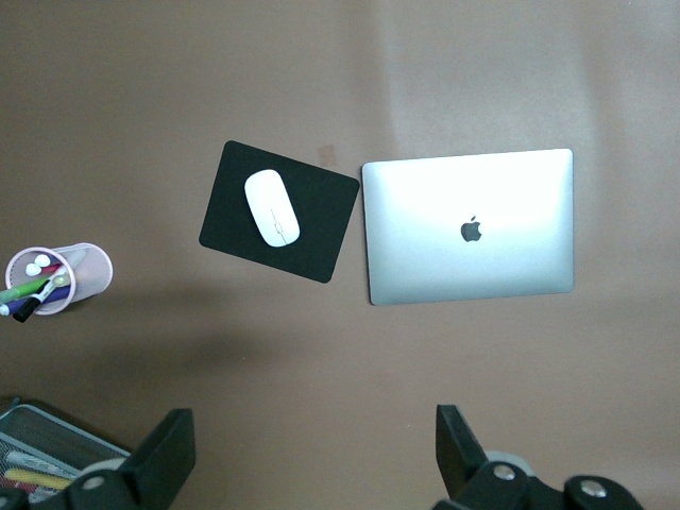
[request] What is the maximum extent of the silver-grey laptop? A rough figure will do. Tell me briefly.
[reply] In the real world, the longest dimension of the silver-grey laptop is about 30 centimeters.
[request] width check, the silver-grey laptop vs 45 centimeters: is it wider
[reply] no
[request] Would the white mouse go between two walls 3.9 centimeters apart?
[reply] no
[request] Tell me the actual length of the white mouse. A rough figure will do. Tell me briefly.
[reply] Measured end to end, the white mouse is approximately 11 centimeters.
